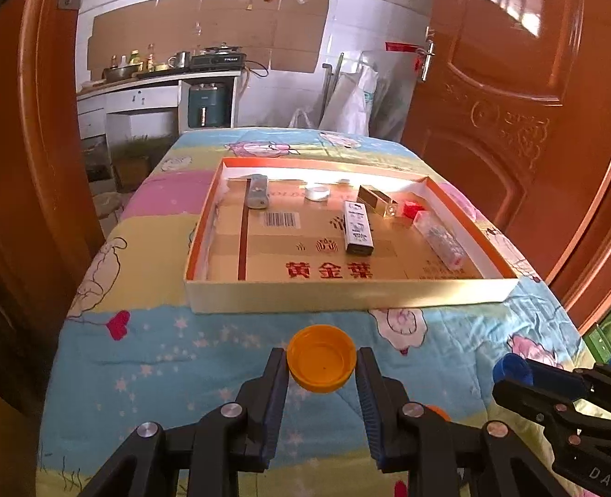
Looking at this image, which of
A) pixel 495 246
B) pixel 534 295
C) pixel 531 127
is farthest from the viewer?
pixel 531 127

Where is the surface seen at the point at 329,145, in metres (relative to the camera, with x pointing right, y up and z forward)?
(0.046, 0.211, 0.549)

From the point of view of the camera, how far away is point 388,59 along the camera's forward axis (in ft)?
5.357

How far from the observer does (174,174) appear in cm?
37.6

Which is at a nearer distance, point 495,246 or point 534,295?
point 534,295

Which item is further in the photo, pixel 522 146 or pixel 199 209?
pixel 522 146

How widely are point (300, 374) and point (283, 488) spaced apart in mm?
72

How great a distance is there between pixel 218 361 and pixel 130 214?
8.60 inches

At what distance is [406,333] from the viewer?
20.0 cm

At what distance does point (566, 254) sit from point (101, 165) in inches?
92.13

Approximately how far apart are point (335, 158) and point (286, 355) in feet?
1.423

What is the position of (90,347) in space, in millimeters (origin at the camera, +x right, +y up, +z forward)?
(-157, -64, 151)

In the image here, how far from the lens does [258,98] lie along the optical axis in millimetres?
1825

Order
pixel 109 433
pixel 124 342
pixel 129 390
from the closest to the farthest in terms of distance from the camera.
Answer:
pixel 109 433 < pixel 129 390 < pixel 124 342

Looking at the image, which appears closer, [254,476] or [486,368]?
[254,476]

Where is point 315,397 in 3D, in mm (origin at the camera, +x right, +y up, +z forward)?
(5, -89, 154)

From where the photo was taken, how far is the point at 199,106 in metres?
1.495

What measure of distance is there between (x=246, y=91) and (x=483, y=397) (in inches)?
82.77

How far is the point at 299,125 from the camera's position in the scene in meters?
1.293

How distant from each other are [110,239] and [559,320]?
0.517 m

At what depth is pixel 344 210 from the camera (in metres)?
0.305

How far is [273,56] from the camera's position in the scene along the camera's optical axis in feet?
5.542

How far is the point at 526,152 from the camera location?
51.3cm
